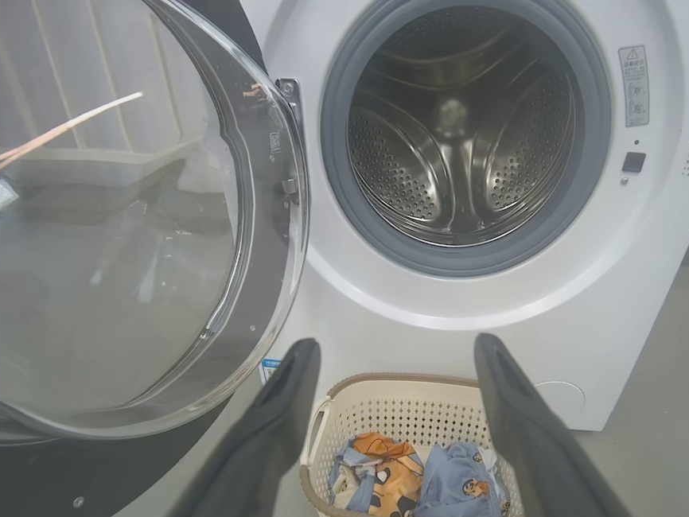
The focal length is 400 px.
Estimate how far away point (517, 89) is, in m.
0.439
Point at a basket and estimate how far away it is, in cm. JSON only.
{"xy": [420, 408], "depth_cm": 61.4}
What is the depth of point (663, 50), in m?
0.384
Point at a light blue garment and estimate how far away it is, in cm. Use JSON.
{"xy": [456, 472], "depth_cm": 51.5}
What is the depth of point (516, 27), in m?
0.394
